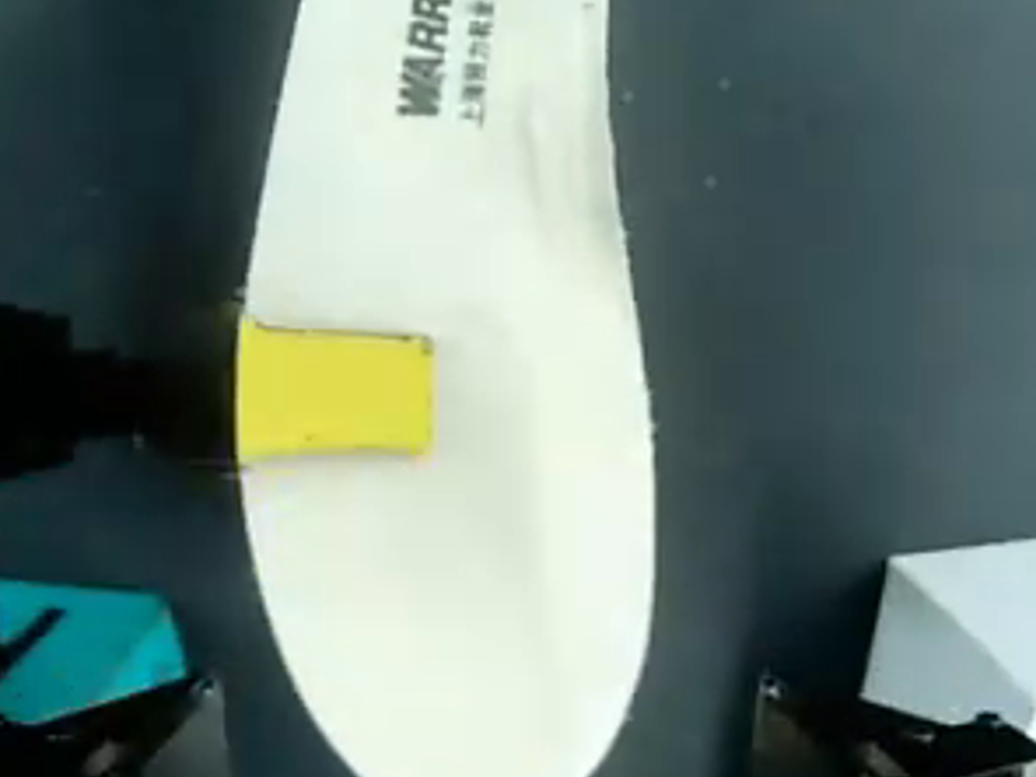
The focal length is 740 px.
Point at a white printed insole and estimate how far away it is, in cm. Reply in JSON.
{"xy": [453, 589], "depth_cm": 14.4}
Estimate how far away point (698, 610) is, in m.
0.361
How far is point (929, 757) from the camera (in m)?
0.066
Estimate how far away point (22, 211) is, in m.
0.297
